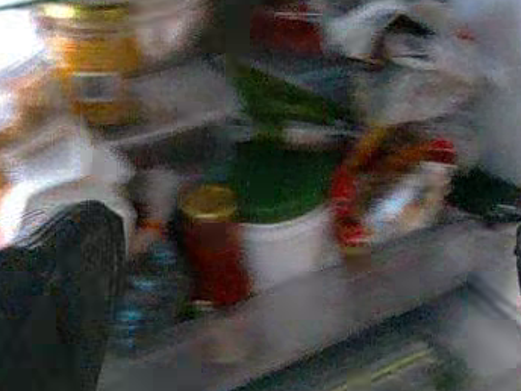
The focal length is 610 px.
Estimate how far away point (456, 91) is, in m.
0.484
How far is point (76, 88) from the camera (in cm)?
43.7
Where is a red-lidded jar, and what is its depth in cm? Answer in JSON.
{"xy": [212, 241], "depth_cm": 45.5}
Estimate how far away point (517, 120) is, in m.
0.501
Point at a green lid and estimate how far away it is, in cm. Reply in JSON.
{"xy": [283, 208], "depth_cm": 47.5}
